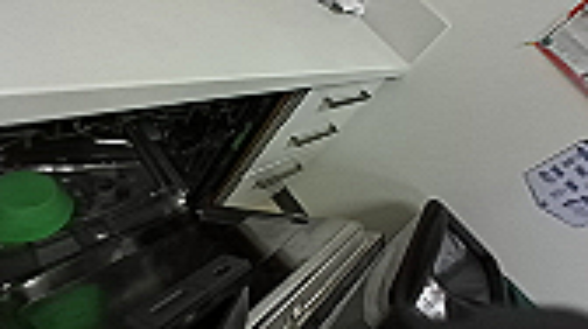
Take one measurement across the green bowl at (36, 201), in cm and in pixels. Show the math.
Real size ≈ 17.6 cm
Edge pixels: (36, 173), (36, 239)
Size in pixels = 239 − 173 = 66 px
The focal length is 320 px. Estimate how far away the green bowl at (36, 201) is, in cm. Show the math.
Distance from the camera = focal length × real size / size in pixels = 320 × 17.6 / 66 = 85.3 cm
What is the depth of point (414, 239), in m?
0.858
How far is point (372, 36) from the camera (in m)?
1.061
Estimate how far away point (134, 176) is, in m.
1.145
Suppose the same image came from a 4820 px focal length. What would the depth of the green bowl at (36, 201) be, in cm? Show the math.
Distance from the camera = focal length × real size / size in pixels = 4820 × 17.6 / 66 = 1285.3 cm
